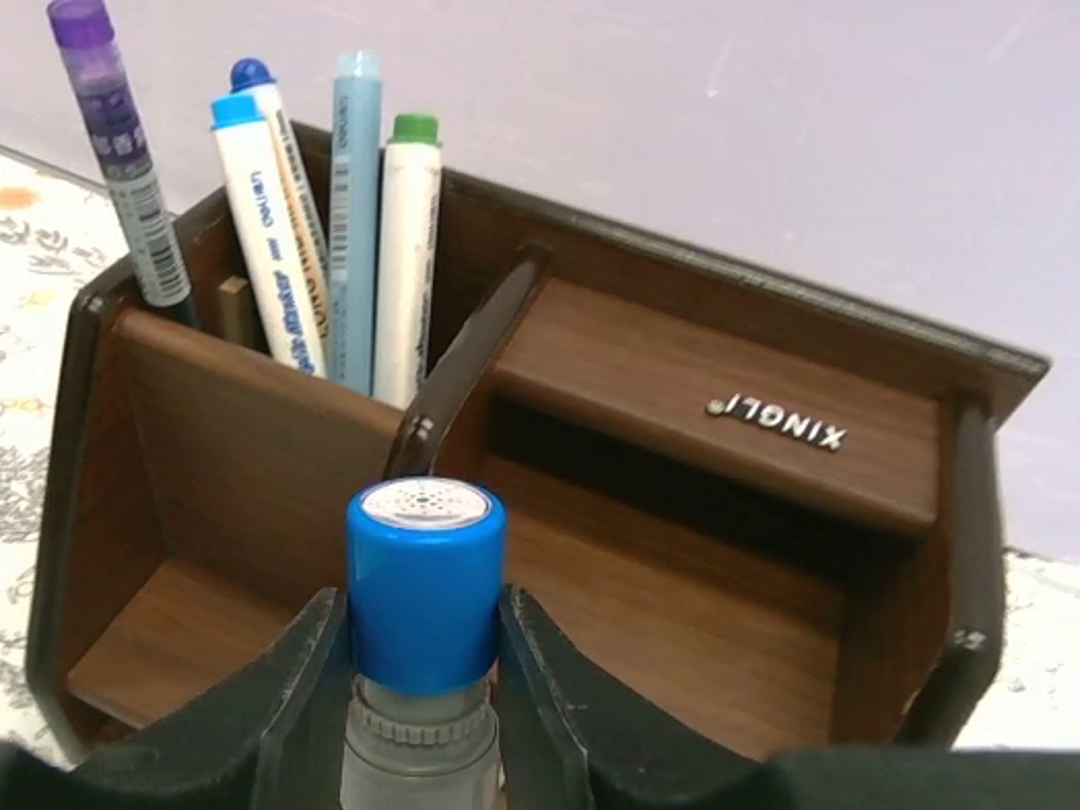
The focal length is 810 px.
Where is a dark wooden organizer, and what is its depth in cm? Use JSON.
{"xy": [794, 592], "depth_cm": 19.3}
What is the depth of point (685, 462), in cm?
16.8
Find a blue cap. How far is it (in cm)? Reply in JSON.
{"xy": [250, 73], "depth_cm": 18.7}
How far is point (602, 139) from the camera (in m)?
0.353
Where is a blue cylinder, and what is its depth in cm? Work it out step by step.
Location: (423, 534)
Endpoints: (426, 479), (426, 693)
Size in the image = 693 - 479 = 214 px
Real size: about 3.7 cm
Distance = focal length * real size / size in the image = 810 * 3.7 / 214 = 14.0 cm
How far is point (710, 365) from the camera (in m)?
0.180
